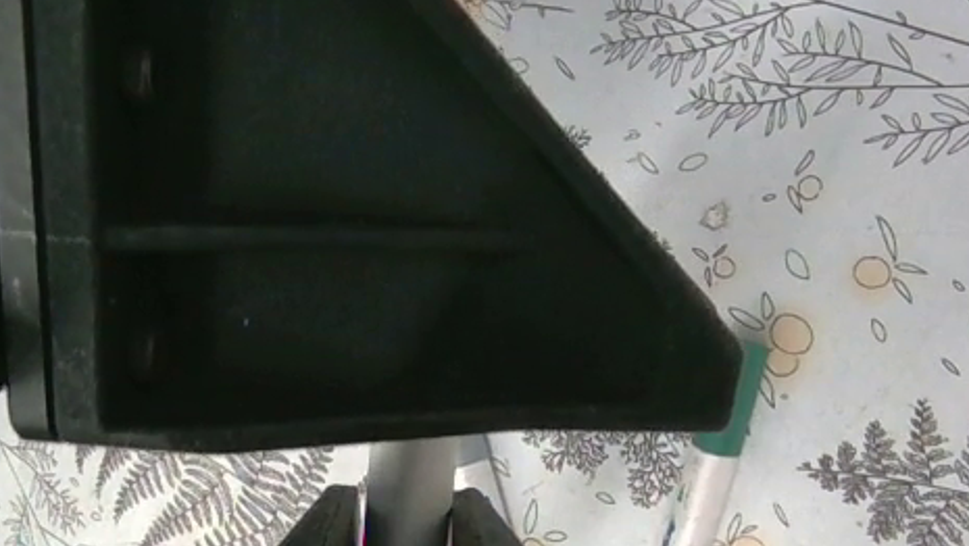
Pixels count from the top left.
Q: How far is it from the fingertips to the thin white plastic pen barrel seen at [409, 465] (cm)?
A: 1.7
